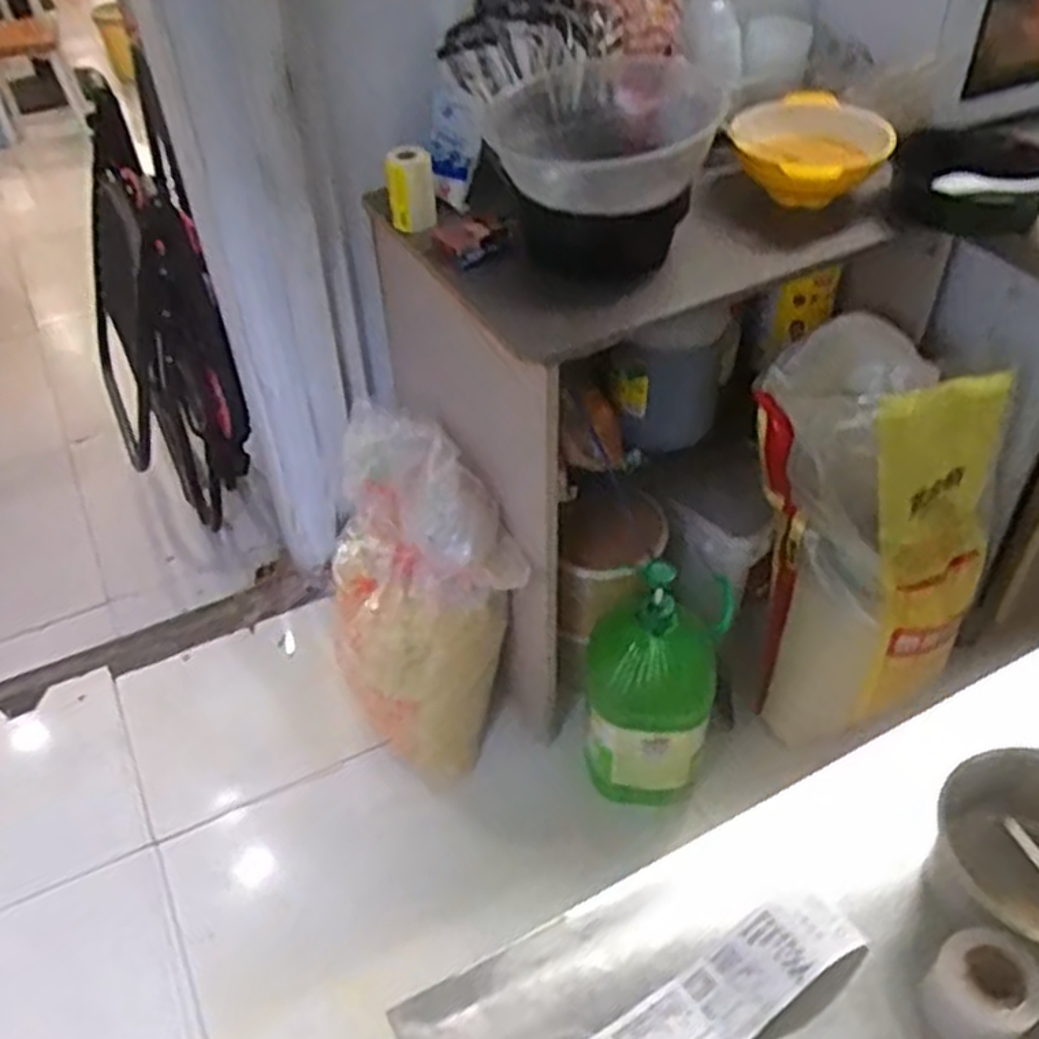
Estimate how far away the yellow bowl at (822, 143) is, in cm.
134.2
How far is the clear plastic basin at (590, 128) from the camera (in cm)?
119.1
